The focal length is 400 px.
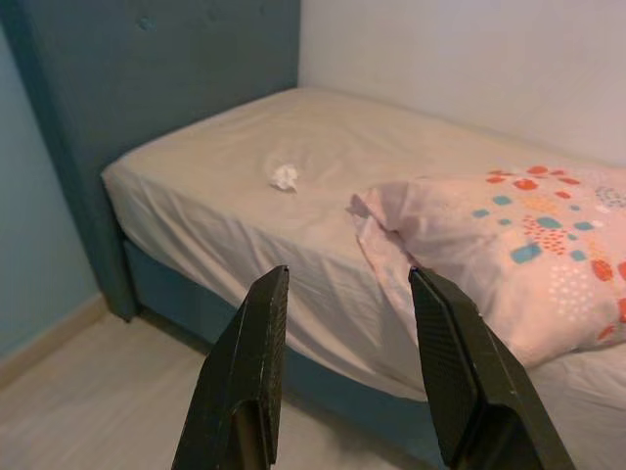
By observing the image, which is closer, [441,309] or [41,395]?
[441,309]

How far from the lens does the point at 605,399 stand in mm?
497

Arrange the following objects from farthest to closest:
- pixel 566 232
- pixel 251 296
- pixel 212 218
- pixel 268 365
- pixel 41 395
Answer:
pixel 41 395 > pixel 212 218 > pixel 566 232 > pixel 251 296 > pixel 268 365

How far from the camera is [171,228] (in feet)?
2.514

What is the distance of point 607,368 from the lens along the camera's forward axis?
49.8 cm

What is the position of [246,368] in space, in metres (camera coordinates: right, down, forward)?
(-0.012, 0.025, 0.073)

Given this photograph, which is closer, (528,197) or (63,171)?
(528,197)

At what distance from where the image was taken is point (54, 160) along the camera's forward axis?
2.662ft

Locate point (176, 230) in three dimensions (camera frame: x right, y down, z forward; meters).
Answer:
(-0.260, 0.002, 0.760)

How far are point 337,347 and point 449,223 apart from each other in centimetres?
27.4

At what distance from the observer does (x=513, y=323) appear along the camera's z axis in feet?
1.484

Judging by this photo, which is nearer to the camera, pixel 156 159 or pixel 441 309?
pixel 441 309

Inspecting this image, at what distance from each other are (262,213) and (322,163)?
264mm

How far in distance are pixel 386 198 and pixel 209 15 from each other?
2.099ft

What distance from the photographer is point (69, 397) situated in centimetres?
88.3

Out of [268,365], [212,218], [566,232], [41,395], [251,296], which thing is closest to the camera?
[268,365]

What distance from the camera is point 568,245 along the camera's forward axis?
0.502 meters

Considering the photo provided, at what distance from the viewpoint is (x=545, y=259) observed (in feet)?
1.586

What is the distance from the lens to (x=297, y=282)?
2.173 ft

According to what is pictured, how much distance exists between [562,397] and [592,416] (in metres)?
0.039

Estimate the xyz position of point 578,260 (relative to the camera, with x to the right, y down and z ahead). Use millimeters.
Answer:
(324, 38, 486)

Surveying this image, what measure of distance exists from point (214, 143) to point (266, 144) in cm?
12.1

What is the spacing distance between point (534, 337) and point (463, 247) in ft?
0.468
